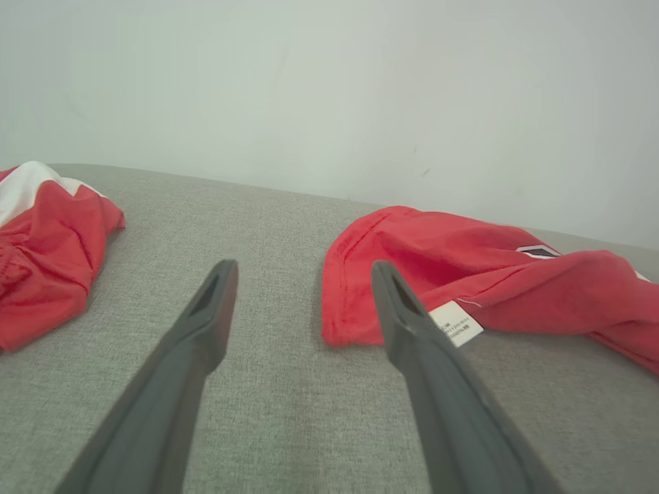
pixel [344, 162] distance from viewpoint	58.4 cm
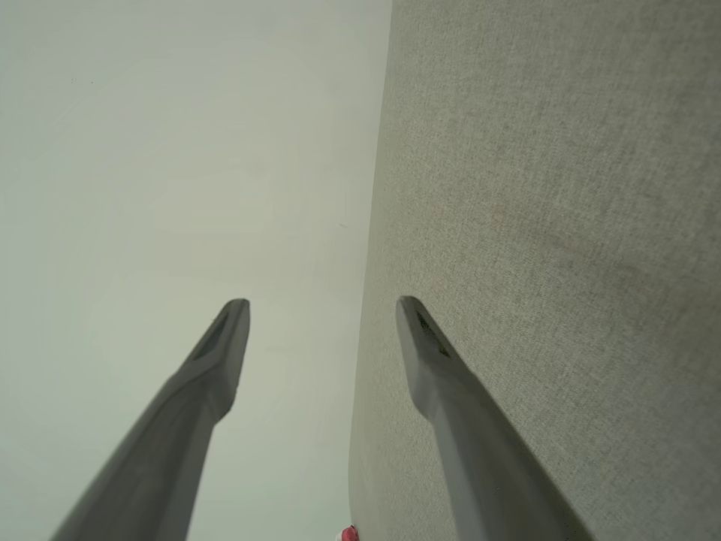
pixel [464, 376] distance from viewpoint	8.2 cm
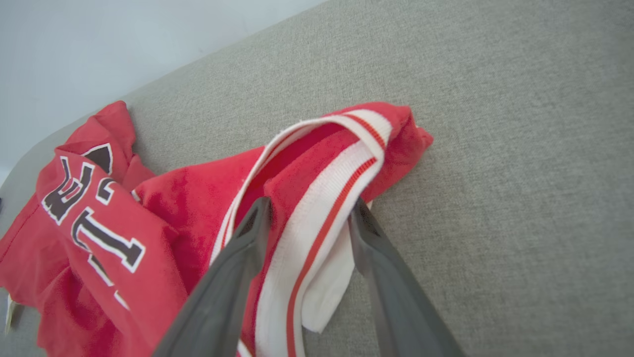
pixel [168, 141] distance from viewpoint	23.2 cm
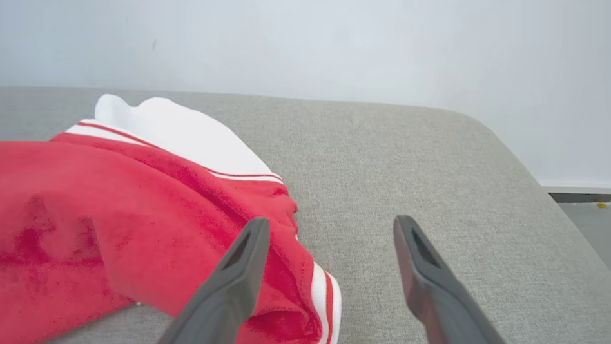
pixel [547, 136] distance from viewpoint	68.3 cm
